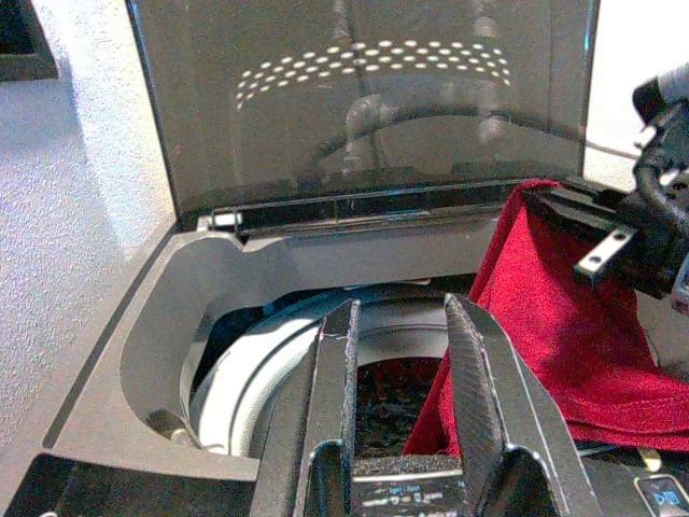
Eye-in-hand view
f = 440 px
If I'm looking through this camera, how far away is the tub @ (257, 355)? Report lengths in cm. 47.1 cm.
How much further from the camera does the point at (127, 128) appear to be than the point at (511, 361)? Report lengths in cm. 50.0 cm.
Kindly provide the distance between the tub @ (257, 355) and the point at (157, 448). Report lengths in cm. 24.5 cm.
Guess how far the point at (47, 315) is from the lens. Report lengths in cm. 46.1 cm.
